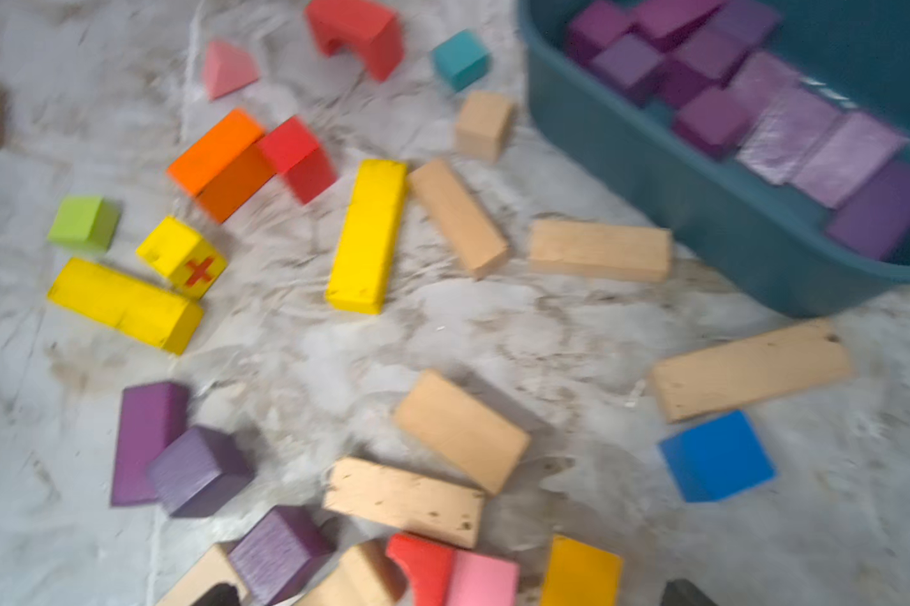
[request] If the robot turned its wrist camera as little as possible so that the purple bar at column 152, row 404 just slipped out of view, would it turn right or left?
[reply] right
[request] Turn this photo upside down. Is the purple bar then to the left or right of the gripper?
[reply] right
